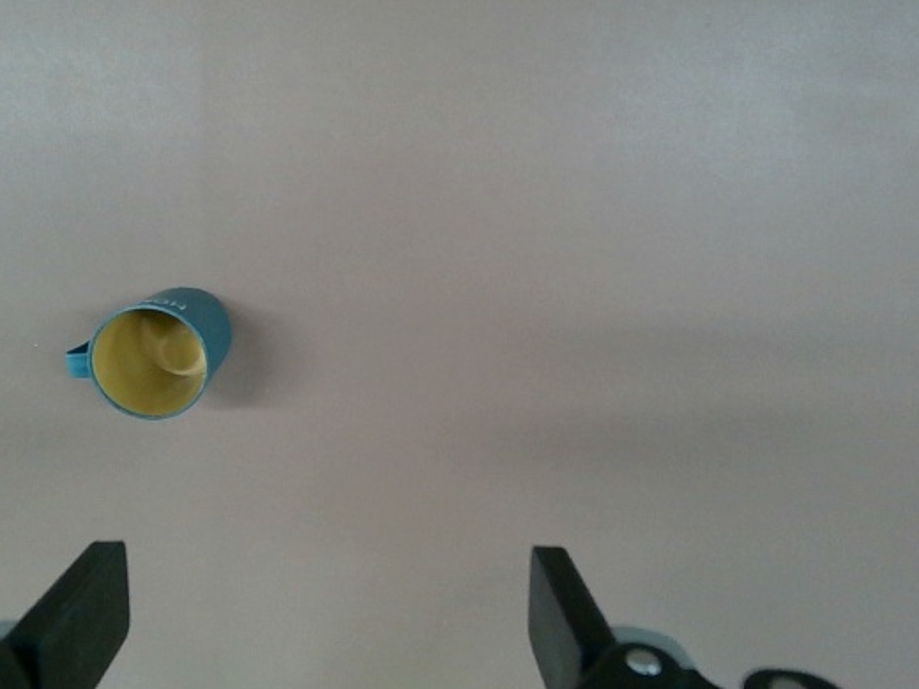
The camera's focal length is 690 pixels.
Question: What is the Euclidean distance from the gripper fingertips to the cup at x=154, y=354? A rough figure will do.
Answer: 42 centimeters

